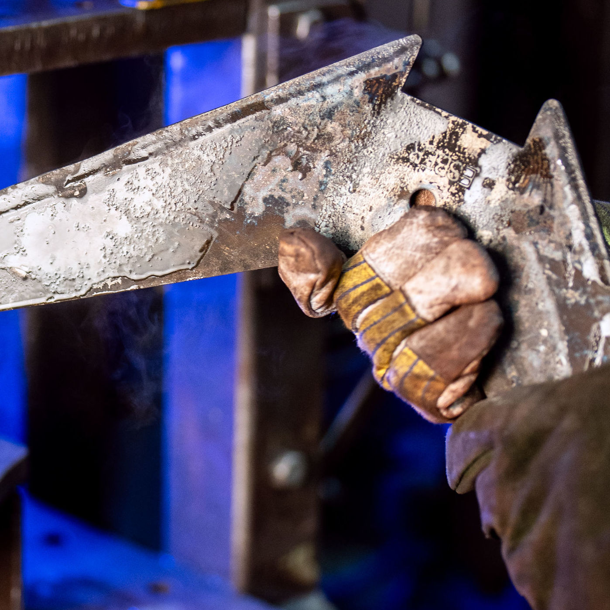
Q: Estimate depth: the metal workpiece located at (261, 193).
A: 1.45 m.
